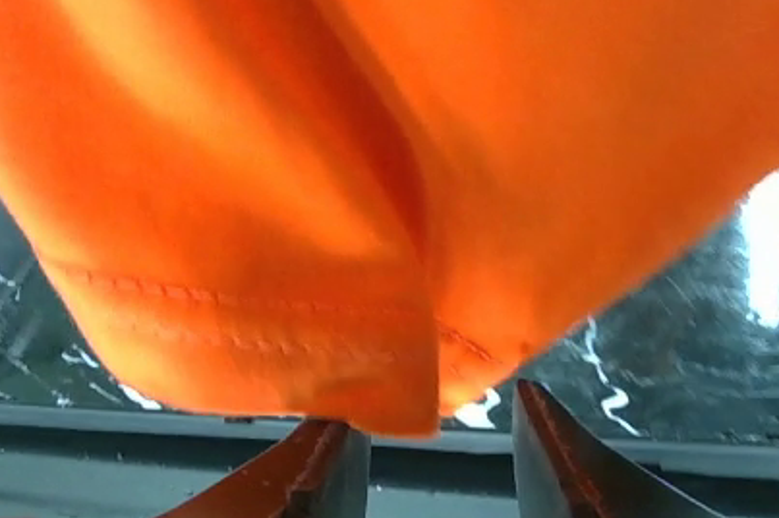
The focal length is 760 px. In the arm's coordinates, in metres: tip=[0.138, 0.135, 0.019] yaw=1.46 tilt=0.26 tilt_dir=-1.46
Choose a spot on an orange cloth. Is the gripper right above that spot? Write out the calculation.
Orange cloth: pixel (339, 109)
Where the gripper would land: (440, 396)
Gap right in the picture: about -0.013 m
Gap up in the picture: about 0.066 m
Picture right, in the arm's axes = (cos(yaw), sin(yaw)) = (cos(1.46), sin(1.46)) = (0.111, 0.994)
Picture up, in the arm's axes = (-sin(yaw), cos(yaw)) = (-0.994, 0.111)
Move = gap right * picture right + gap up * picture up = -0.013 * (0.111, 0.994) + 0.066 * (-0.994, 0.111) = (-0.067, -0.006) m
New position = tip + move = (0.138, 0.135) + (-0.067, -0.006) = (0.071, 0.129) m
Distance to move = sqrt((-0.067)^2 + (-0.006)^2) = 0.067 m
Lined up (within 0.02 m)? 0.067 >= 0.02, so no
